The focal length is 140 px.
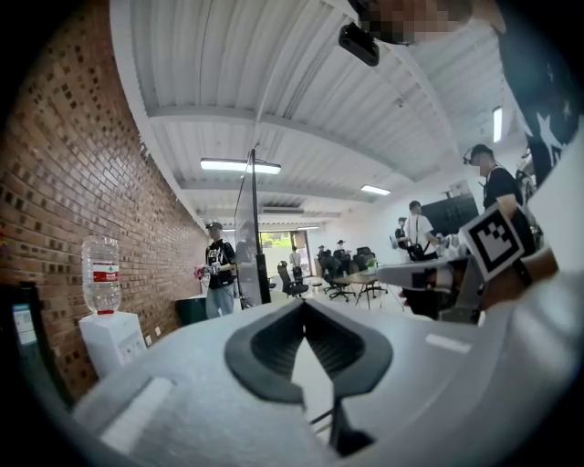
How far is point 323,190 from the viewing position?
10.689ft

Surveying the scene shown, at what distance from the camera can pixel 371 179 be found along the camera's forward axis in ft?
9.53

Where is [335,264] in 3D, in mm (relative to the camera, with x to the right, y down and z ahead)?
(758, 632, 2519)

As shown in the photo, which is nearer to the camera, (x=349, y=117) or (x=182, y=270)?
(x=349, y=117)

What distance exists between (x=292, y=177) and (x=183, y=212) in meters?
2.15

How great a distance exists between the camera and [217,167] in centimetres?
146.8

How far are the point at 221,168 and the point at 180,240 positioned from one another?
1394 millimetres

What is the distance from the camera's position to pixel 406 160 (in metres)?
2.21

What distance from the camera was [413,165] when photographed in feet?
7.69

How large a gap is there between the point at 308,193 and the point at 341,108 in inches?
76.64

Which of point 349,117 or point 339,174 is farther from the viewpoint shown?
point 339,174

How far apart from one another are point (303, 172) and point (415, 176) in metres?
3.01

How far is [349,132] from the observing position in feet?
5.27

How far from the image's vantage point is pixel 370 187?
2546 millimetres

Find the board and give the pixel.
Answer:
(247, 229)

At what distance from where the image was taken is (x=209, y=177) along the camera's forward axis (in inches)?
84.56

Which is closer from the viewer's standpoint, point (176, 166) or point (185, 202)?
point (176, 166)

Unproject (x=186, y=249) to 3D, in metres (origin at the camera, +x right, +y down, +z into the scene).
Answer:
(-1.992, 0.324, 2.129)
